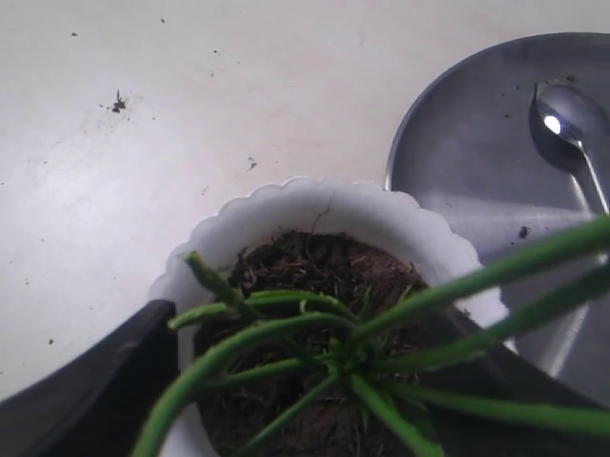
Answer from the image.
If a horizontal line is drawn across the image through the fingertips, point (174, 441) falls below it.
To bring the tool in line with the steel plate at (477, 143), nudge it right.
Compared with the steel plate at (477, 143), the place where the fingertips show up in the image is lower.
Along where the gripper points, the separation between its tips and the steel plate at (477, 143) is 0.18 m.
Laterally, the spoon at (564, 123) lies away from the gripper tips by 0.16 m right.
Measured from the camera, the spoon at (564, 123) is 0.28 m away.
